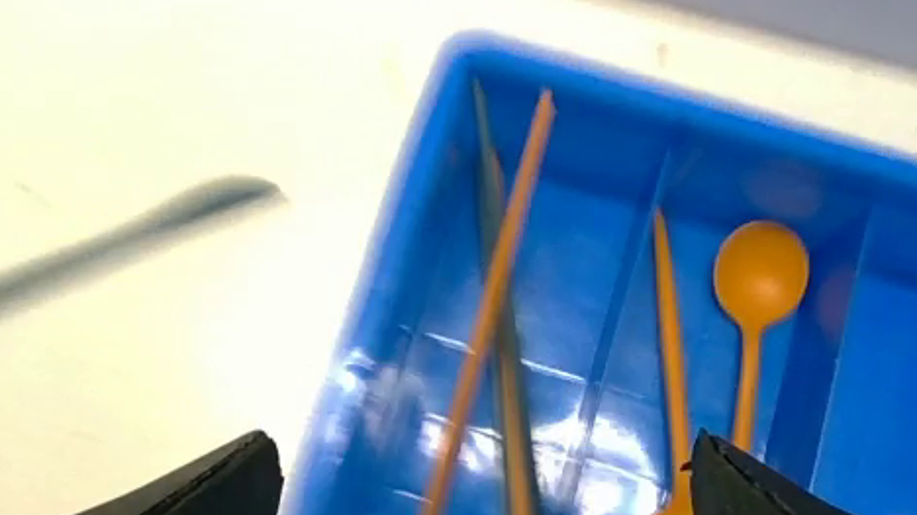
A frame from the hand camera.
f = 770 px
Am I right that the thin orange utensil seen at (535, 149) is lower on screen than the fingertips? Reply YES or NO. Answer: NO
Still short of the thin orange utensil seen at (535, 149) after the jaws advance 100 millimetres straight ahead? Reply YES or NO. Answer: YES
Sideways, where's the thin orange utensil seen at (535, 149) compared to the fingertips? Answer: right 0.5 inches
